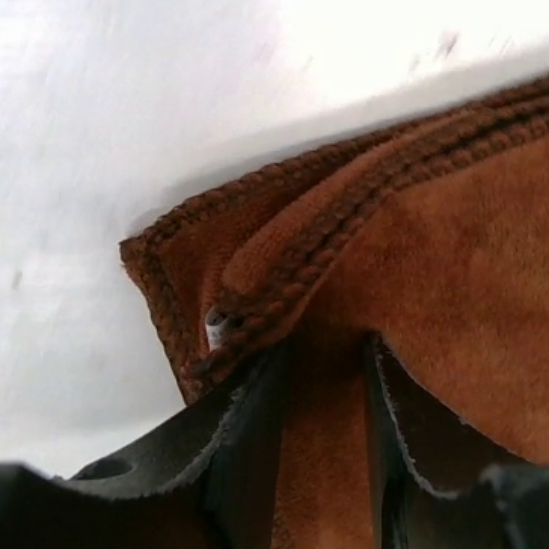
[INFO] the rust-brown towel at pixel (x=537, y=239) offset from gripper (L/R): Right 2.1 in.
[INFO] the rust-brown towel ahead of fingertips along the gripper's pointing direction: 0.7 in.
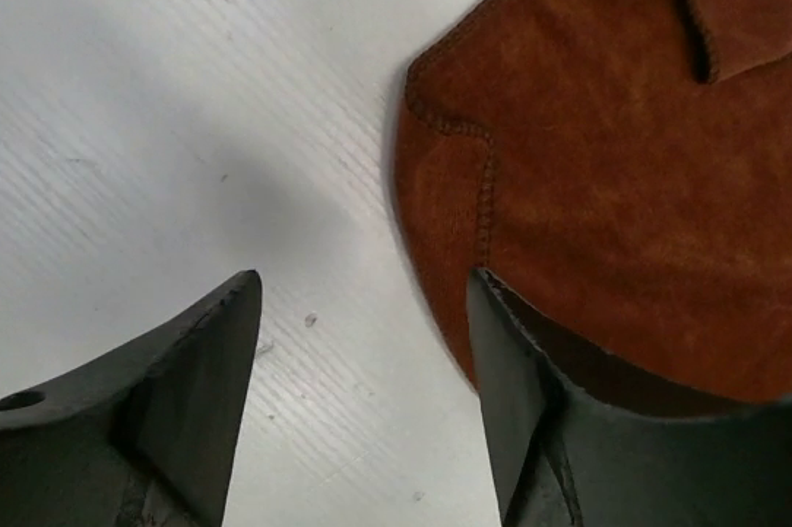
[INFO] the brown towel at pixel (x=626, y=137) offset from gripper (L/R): Right 4.2 in.
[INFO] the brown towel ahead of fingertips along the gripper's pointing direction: 3.8 in.
